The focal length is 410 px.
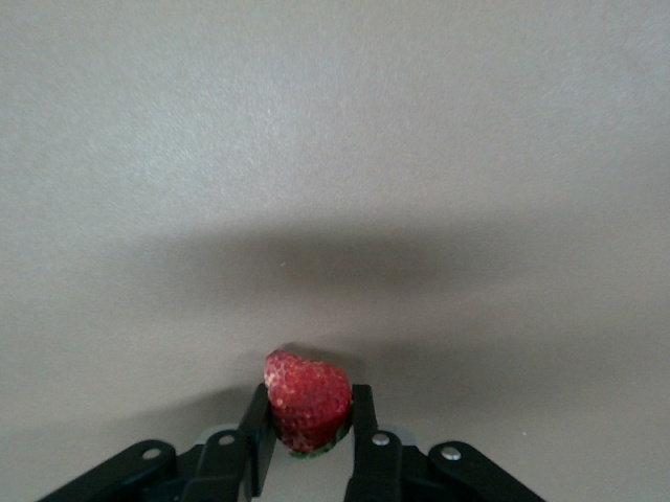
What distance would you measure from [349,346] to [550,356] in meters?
0.09

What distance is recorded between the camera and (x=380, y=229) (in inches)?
6.08

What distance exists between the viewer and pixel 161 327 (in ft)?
0.50

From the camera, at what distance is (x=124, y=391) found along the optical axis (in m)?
0.15

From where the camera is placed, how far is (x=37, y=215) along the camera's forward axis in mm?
141

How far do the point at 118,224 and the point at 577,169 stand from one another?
175 mm

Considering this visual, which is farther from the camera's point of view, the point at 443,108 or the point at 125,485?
the point at 443,108

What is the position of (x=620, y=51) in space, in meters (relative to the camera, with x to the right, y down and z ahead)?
(0.107, -0.078, 0.153)

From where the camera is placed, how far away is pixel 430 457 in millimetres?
109

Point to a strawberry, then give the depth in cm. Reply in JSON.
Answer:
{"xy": [307, 401], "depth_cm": 13.6}

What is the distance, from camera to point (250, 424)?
0.13 m

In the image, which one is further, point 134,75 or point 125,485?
point 134,75

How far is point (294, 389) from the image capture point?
0.452 feet

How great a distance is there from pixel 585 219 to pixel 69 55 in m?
0.20

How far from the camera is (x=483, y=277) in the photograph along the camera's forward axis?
162 mm

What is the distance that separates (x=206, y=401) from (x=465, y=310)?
10.8cm

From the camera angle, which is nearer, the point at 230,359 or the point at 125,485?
the point at 125,485

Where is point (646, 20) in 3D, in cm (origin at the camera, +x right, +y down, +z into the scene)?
(11.6, -8.9, 15.2)
